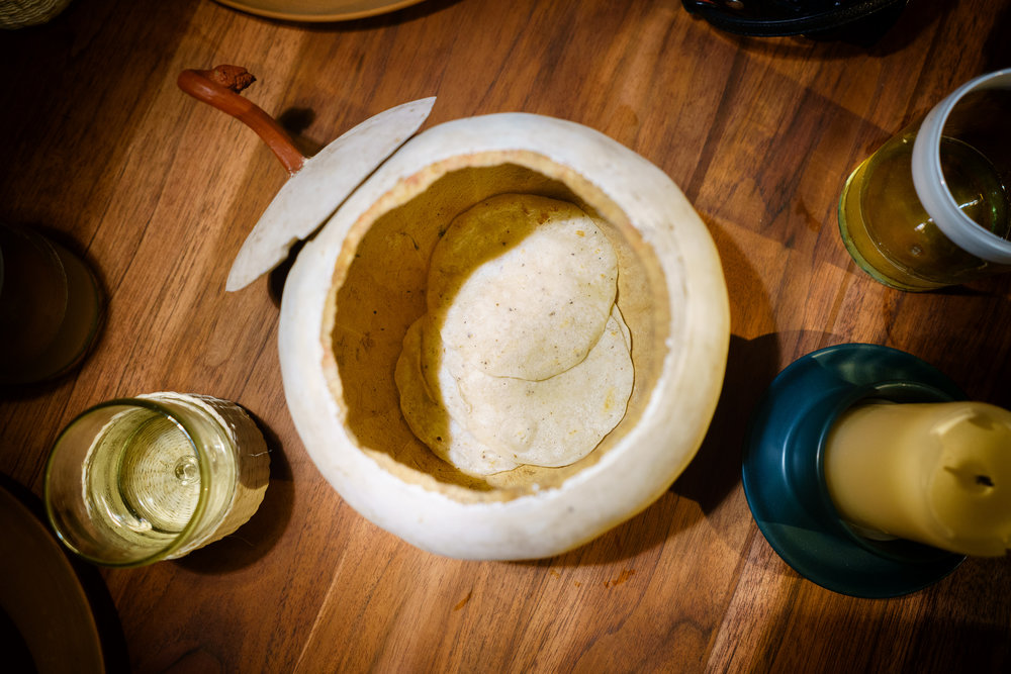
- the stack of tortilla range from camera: 36.5 cm
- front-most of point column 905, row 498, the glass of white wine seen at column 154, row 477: Point column 905, row 498
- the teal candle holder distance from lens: 34.3 cm
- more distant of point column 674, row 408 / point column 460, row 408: Point column 460, row 408
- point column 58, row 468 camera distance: 34.0 cm
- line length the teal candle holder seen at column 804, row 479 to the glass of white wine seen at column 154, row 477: 36.4 cm
